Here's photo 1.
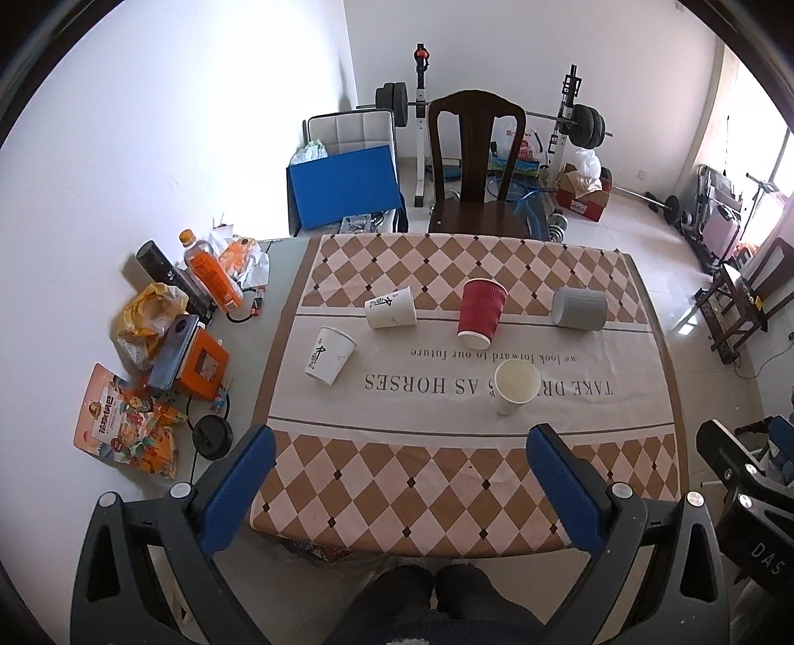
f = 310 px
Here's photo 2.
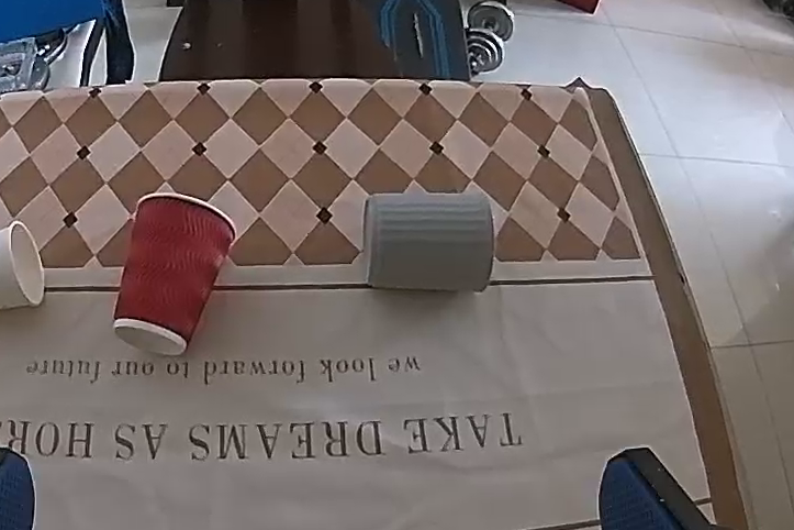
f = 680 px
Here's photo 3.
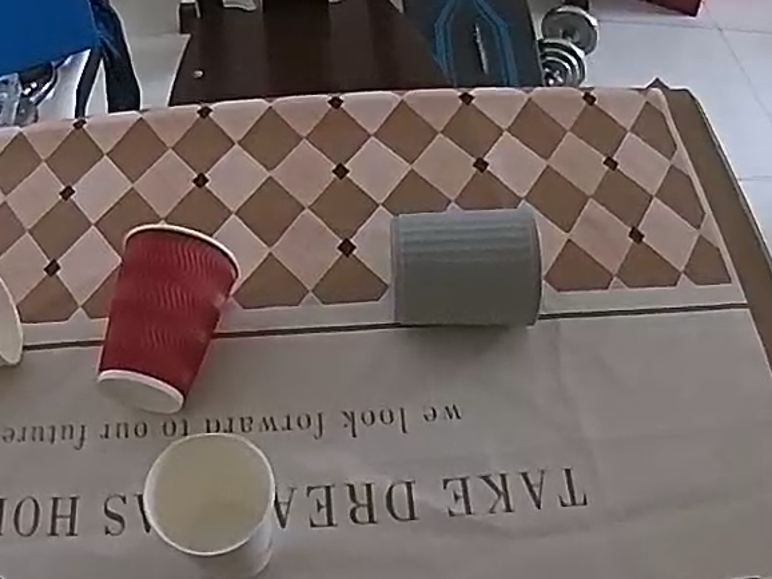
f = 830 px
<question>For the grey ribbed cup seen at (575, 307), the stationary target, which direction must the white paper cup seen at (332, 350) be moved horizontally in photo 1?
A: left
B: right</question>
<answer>B</answer>
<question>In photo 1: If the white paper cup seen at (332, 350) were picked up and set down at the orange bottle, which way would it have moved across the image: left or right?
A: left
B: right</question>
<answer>A</answer>
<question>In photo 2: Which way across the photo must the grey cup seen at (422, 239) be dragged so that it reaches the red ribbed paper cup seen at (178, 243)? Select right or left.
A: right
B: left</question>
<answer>B</answer>
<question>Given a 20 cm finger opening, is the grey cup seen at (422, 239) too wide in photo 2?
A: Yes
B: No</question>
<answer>B</answer>
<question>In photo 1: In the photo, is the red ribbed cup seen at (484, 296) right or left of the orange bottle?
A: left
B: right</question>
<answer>B</answer>
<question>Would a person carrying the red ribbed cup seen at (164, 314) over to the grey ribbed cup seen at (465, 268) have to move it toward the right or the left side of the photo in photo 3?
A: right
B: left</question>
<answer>A</answer>
